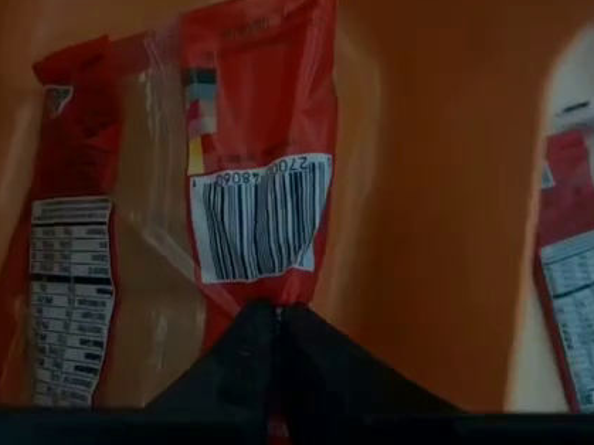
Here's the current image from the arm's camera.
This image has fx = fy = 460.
width (the barcode near (255, 204)):
3.1 cm
